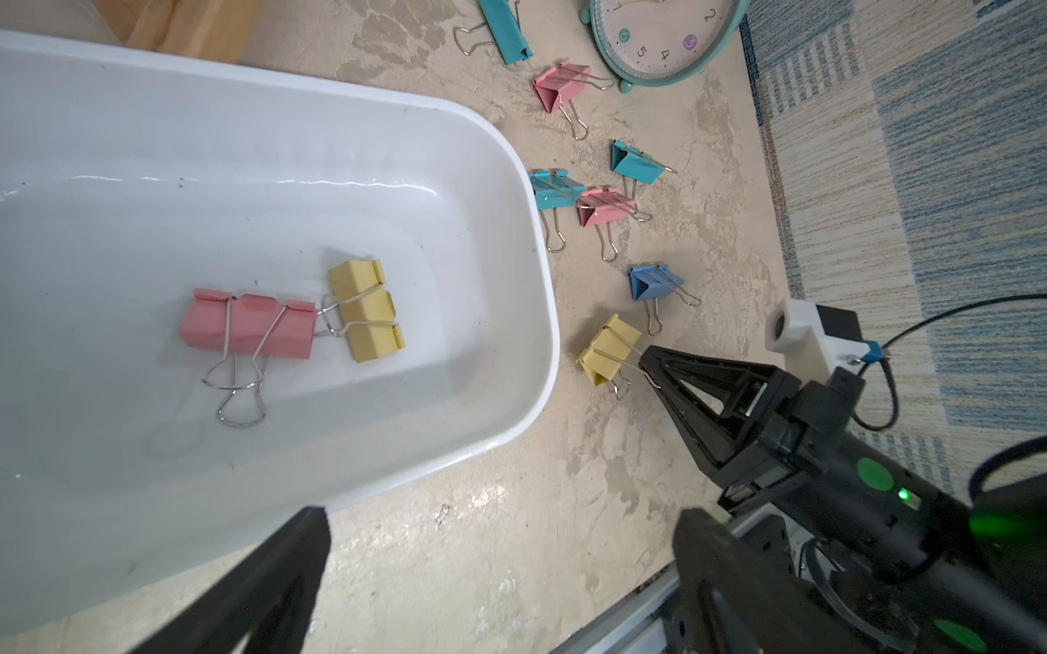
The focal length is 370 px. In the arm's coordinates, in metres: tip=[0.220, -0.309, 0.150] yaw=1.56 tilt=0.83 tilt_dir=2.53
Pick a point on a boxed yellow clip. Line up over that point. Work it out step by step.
Boxed yellow clip: at (365, 316)
Where the gripper would land: (419, 473)
Offset right in the picture ~ -0.019 m
Offset up in the picture ~ 0.068 m
Picture right, in the arm's axes = (cos(yaw), sin(yaw)) = (cos(1.56), sin(1.56)) = (0.011, 1.000)
Picture up, in the arm's axes = (-sin(yaw), cos(yaw)) = (-1.000, 0.011)
Move = offset right * picture right + offset up * picture up = -0.019 * (0.011, 1.000) + 0.068 * (-1.000, 0.011) = (-0.068, -0.018) m
Target = tip + move = (0.220, -0.309) + (-0.068, -0.018) = (0.152, -0.327) m
Distance to move = sqrt((-0.068)**2 + (-0.018)**2) = 0.070 m
Lined up before the move (within 0.02 m)? 0.070 >= 0.02, so no
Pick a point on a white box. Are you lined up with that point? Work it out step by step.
White box: at (226, 170)
Where the gripper would land: (419, 473)
Offset right in the picture ~ -0.084 m
Offset up in the picture ~ 0.131 m
Picture right, in the arm's axes = (cos(yaw), sin(yaw)) = (cos(1.56), sin(1.56)) = (0.011, 1.000)
Picture up, in the arm's axes = (-sin(yaw), cos(yaw)) = (-1.000, 0.011)
Move = offset right * picture right + offset up * picture up = -0.084 * (0.011, 1.000) + 0.131 * (-1.000, 0.011) = (-0.132, -0.083) m
Target = tip + move = (0.220, -0.309) + (-0.132, -0.083) = (0.088, -0.392) m
Distance to move = sqrt((-0.132)**2 + (-0.083)**2) = 0.156 m
Lined up (within 0.02 m)? 0.156 >= 0.02, so no
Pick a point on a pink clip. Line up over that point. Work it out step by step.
Pink clip: at (250, 332)
Where the gripper would land: (419, 473)
Offset right in the picture ~ -0.068 m
Offset up in the picture ~ 0.057 m
Picture right, in the arm's axes = (cos(yaw), sin(yaw)) = (cos(1.56), sin(1.56)) = (0.011, 1.000)
Picture up, in the arm's axes = (-sin(yaw), cos(yaw)) = (-1.000, 0.011)
Move = offset right * picture right + offset up * picture up = -0.068 * (0.011, 1.000) + 0.057 * (-1.000, 0.011) = (-0.058, -0.067) m
Target = tip + move = (0.220, -0.309) + (-0.058, -0.067) = (0.162, -0.376) m
Distance to move = sqrt((-0.058)**2 + (-0.067)**2) = 0.089 m
Lined up before the move (within 0.02 m)? 0.089 >= 0.02, so no
